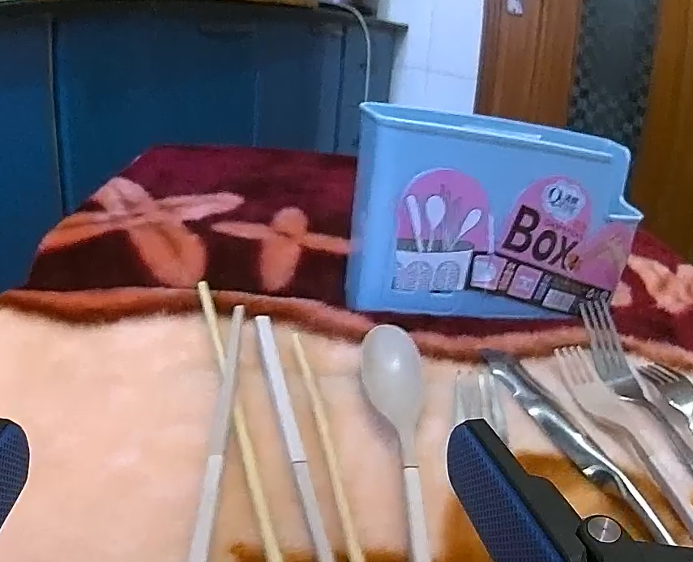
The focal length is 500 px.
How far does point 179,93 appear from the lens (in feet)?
2.54

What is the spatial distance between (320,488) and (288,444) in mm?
21

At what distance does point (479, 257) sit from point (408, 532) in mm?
162

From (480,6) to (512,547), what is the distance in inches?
64.29

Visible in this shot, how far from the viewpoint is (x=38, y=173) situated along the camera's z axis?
0.58 metres

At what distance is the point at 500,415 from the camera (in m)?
0.21

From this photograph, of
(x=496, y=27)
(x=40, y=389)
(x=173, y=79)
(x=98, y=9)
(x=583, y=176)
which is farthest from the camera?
(x=496, y=27)

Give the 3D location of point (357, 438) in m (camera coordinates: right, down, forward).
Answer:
(0.006, 0.062, 0.192)

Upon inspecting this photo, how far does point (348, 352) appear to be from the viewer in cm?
24.0

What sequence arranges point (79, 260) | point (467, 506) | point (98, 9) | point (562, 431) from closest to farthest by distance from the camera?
point (467, 506), point (562, 431), point (79, 260), point (98, 9)

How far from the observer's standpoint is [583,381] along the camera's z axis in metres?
0.24

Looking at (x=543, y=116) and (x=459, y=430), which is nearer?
(x=459, y=430)

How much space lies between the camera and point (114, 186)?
1.296 ft

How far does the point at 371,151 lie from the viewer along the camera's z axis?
262mm

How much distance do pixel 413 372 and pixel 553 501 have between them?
137 mm

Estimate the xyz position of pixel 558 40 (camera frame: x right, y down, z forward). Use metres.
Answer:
(0.655, -0.682, 1.256)

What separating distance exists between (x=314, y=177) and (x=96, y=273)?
9.95 inches

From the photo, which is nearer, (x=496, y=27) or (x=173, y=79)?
(x=173, y=79)

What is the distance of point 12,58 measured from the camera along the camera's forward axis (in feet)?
1.57

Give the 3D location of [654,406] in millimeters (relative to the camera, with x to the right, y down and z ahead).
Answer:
(169, 65, 226)

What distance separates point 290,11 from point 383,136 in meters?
0.90

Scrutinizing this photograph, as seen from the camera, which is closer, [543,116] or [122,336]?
[122,336]

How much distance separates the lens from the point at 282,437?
18.7cm
